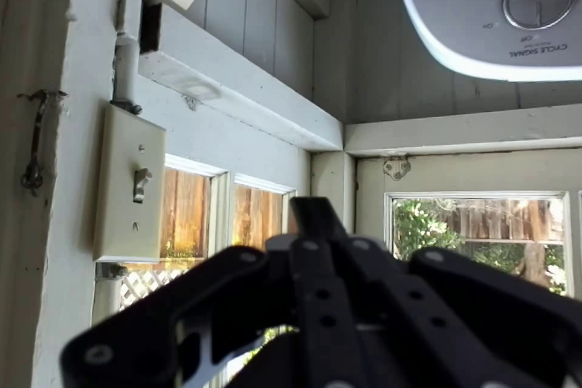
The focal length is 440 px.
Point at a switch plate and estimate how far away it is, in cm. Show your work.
Location: (128, 220)
Endpoints: (125, 261), (134, 115)
Size in pixels = sqrt((134 - 125)**2 + (261 - 115)**2) = 146 px
True size ~ 11.1 cm
Distance = focal length * true size / size in pixels = 440 * 11.1 / 146 = 33.5 cm
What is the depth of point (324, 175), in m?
0.724
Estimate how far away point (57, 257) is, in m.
0.287
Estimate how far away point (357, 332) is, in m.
0.087
